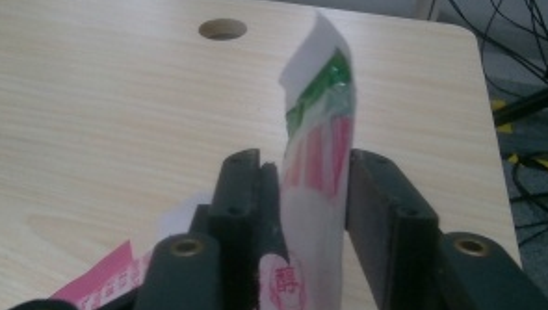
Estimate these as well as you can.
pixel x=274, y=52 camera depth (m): 0.383
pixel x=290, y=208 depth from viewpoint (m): 0.097
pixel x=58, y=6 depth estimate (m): 0.453
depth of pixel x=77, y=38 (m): 0.398
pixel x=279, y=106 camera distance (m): 0.319
